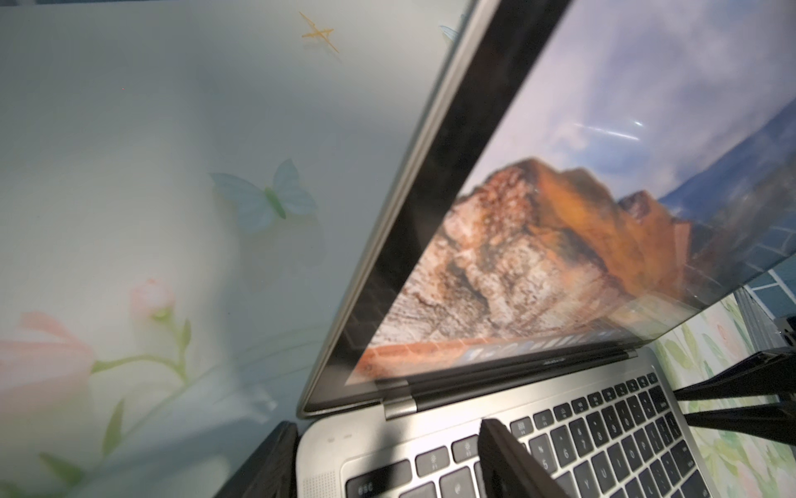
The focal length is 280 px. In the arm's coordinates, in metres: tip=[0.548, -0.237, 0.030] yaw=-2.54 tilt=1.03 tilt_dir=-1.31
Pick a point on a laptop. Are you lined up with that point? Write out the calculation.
Laptop: pixel (565, 229)
Spot straight below the gripper: (371, 424)
Error right in the picture ≈ 0.017 m
Error up in the picture ≈ 0.042 m
Picture right, in the arm's axes = (cos(yaw), sin(yaw)) = (cos(-2.54), sin(-2.54)) = (-0.824, -0.566)
Picture up, in the arm's axes = (-sin(yaw), cos(yaw)) = (0.566, -0.824)
Move = error right * picture right + error up * picture up = 0.017 * (-0.824, -0.566) + 0.042 * (0.566, -0.824) = (0.010, -0.044) m
Target = tip + move = (0.548, -0.237) + (0.010, -0.044) = (0.558, -0.281) m
Distance to move = sqrt(0.010^2 + (-0.044)^2) = 0.045 m
Lined up (within 0.02 m)? 0.045 >= 0.02, so no
